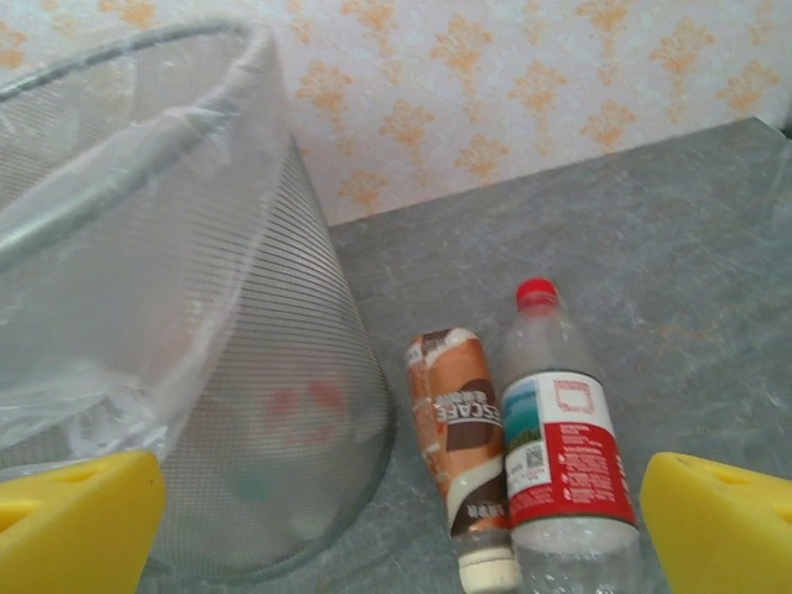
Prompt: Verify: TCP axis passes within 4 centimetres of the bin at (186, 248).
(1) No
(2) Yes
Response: (1) No

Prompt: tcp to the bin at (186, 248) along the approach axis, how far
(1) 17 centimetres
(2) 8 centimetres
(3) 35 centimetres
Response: (2) 8 centimetres

